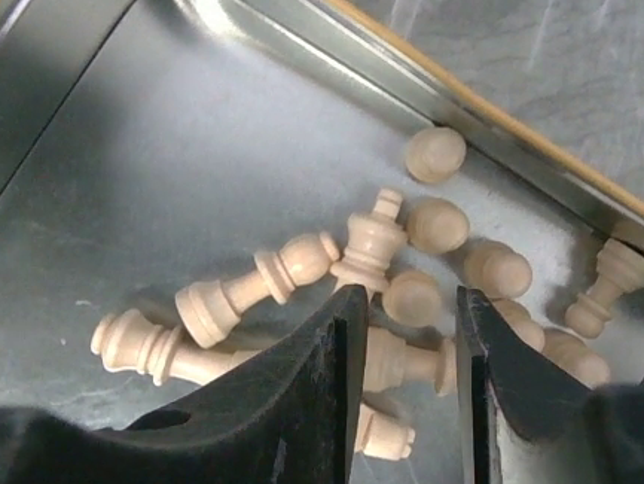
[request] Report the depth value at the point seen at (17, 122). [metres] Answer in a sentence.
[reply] It's roughly 0.171 m from the lens.
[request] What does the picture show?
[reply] A black two-fingered gripper is above several pale wooden chess pieces lying in a grey metallic container.
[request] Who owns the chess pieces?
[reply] I can't tell from the photo who owns them.
